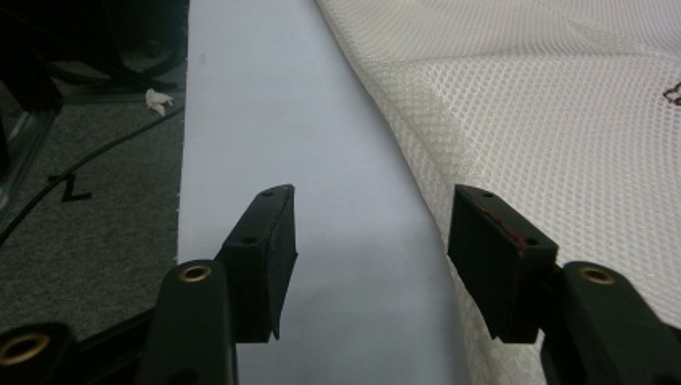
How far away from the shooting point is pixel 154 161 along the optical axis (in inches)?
35.19

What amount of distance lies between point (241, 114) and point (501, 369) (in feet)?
0.51

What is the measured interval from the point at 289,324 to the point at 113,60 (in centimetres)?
115.0

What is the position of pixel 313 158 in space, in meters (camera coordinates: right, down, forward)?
(-0.012, -0.016, 0.163)

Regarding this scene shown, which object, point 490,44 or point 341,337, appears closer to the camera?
point 341,337

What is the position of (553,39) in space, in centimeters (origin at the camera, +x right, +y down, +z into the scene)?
(15.4, -11.1, 25.1)

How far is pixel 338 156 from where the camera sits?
16.5 cm

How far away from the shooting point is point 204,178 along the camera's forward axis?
150mm

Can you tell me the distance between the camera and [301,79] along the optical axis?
0.20 m

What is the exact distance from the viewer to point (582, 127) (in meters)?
0.19

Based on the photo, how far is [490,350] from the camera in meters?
0.09

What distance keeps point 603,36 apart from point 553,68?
0.08 m

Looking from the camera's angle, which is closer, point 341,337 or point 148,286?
point 341,337

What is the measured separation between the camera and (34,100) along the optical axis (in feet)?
2.96

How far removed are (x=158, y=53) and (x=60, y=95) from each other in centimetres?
29.8

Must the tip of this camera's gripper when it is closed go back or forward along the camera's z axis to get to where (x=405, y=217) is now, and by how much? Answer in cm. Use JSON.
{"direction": "forward", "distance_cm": 3.2}

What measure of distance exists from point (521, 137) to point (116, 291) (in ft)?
2.52

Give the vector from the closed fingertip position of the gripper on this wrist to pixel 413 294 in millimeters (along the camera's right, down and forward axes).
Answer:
(17, 29, 12)

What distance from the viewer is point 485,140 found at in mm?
176

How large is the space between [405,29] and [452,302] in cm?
19.7

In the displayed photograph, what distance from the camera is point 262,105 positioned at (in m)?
0.18

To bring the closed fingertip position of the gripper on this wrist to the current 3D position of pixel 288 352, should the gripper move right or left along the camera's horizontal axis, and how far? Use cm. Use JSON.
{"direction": "left", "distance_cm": 2.6}

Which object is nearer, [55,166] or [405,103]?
[405,103]

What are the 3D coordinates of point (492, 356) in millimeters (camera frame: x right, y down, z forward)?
(39, 42, 88)

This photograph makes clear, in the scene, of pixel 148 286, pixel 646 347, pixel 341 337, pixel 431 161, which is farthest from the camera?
pixel 148 286

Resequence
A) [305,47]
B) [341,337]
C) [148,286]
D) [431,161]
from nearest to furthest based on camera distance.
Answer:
[341,337] < [431,161] < [305,47] < [148,286]

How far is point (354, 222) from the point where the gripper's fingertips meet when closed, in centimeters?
3.0
